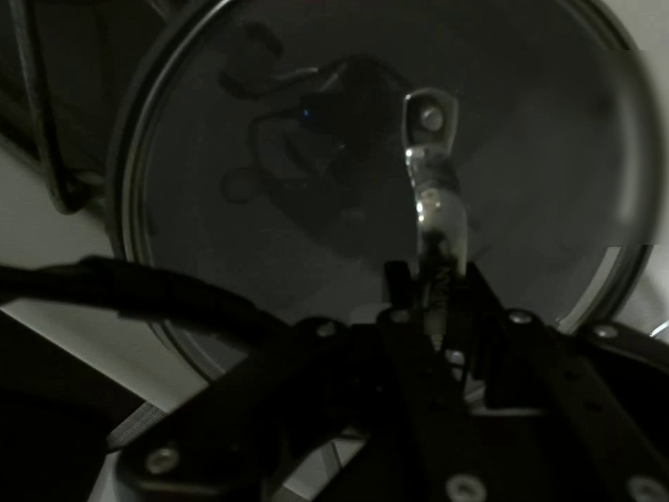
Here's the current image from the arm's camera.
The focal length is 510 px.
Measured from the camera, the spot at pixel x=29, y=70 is 20.8 cm away.
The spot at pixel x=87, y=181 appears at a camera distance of 27.4 cm.
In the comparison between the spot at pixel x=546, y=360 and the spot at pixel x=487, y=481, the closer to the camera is the spot at pixel x=487, y=481.
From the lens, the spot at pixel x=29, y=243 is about 27.0 cm away.
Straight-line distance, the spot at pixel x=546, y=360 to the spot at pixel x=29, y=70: 21.8 cm.
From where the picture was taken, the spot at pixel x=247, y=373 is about 10.8 cm away.
